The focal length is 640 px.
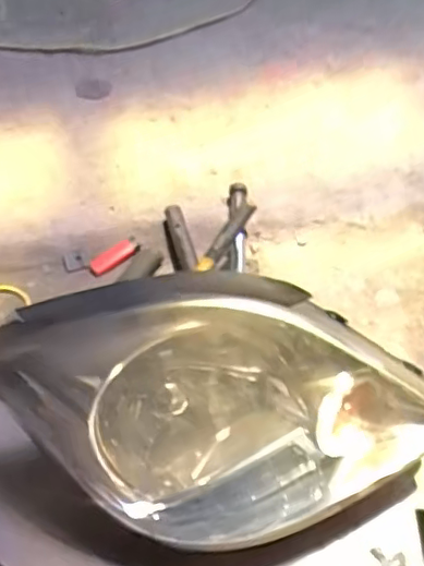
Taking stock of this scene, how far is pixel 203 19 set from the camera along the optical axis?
3.824 ft

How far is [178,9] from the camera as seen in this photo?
3.853 feet

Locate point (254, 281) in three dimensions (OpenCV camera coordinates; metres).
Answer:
(0.040, -0.001, 0.593)

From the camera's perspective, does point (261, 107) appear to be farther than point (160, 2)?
No

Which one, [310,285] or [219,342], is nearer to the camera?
[219,342]

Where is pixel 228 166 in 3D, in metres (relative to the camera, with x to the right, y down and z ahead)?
(0.026, -0.180, 1.004)

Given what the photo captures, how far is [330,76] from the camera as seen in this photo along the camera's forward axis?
1126mm

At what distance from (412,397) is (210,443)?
20.8 cm

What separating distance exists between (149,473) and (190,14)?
85.5 cm

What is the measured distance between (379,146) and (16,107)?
588 mm

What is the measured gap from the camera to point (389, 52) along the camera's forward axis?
1.157 m

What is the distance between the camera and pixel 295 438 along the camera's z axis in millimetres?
619

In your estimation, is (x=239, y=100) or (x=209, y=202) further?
(x=239, y=100)

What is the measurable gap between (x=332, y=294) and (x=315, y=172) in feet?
0.732

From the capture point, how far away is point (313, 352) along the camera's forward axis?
643 millimetres

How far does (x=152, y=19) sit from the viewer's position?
1.184 meters

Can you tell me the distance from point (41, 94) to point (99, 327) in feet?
2.009

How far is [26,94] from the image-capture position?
107.5 cm

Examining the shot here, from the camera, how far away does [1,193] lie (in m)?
0.970

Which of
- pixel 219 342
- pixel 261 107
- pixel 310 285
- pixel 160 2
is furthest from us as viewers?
pixel 160 2

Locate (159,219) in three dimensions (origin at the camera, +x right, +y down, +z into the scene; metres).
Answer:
(-0.078, -0.094, 0.972)

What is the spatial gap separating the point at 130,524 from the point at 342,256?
1.650ft

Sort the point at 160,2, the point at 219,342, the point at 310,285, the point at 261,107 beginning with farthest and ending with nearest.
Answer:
the point at 160,2
the point at 261,107
the point at 310,285
the point at 219,342
